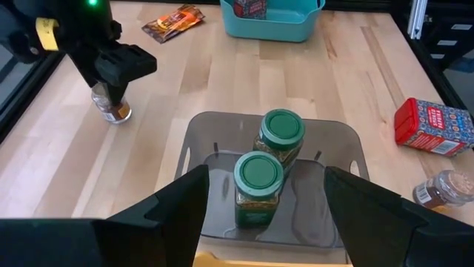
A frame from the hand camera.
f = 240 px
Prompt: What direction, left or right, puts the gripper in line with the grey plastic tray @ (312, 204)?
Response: right

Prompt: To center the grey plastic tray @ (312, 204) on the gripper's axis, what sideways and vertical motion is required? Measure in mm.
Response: right 84; down 134

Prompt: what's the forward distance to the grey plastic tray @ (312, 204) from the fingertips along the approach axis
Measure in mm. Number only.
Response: 166

